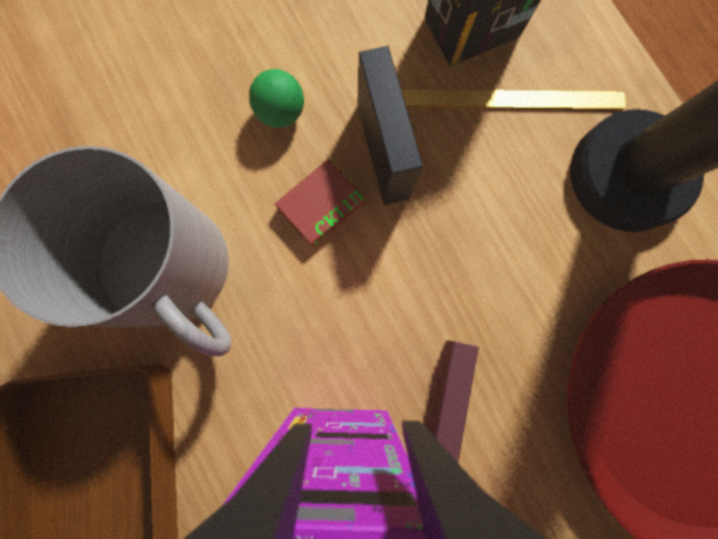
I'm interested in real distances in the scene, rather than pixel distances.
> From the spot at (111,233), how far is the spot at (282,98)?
16 centimetres
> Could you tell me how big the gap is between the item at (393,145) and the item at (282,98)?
4 centimetres
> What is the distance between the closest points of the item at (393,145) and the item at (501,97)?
1 centimetre
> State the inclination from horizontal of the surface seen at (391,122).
0°
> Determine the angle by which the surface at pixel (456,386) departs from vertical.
90°
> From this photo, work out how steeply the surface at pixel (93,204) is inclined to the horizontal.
90°
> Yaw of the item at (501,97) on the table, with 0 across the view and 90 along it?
0°
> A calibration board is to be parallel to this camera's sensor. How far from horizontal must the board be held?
8°
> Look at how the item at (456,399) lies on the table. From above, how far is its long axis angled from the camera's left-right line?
77°
